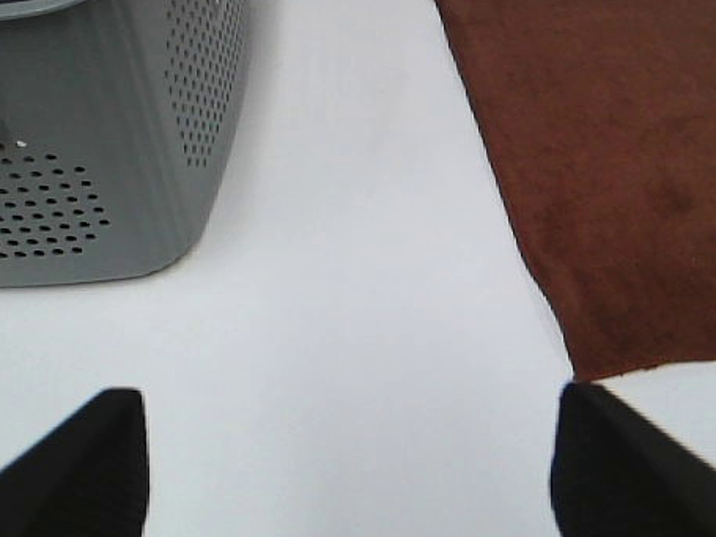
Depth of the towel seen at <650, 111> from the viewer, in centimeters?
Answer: 52.8
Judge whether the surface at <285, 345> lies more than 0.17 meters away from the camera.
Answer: Yes.
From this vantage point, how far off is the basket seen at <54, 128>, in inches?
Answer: 13.2
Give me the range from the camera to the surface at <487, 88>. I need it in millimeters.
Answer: 549
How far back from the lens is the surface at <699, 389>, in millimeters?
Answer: 400
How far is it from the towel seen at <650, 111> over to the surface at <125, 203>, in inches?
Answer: 13.9
